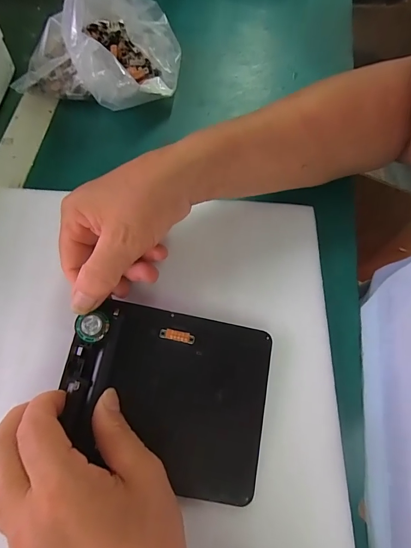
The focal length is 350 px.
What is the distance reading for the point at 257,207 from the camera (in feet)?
1.02

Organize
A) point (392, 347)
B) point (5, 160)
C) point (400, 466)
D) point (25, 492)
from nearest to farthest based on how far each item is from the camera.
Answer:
point (25, 492) → point (400, 466) → point (392, 347) → point (5, 160)

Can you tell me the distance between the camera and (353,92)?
0.856ft

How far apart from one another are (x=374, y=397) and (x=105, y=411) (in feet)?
0.60

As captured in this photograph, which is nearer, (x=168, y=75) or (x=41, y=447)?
(x=41, y=447)

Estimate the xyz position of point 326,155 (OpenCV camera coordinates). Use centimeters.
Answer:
(9.0, -8.8, 26.7)

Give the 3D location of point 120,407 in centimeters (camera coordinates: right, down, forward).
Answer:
(-5.3, 8.4, 21.5)

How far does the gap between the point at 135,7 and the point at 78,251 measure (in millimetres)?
257

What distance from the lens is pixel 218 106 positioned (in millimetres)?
366

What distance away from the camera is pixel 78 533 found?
0.15 meters

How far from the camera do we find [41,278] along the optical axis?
0.26 m

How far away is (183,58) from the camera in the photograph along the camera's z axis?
1.280 ft

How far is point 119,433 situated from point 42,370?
0.08 m

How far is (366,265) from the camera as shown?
0.62 meters

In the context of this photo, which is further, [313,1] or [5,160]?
[313,1]

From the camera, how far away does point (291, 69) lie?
1.313 ft

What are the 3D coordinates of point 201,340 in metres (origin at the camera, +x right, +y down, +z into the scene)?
(-0.003, 0.046, 0.243)

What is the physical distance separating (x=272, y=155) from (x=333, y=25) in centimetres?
31.8

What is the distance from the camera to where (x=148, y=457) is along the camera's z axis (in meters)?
0.19

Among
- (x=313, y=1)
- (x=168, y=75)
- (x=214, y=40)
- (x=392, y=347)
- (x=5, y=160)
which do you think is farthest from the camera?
(x=313, y=1)

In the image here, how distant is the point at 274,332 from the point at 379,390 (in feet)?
0.27

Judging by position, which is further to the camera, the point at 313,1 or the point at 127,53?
the point at 313,1
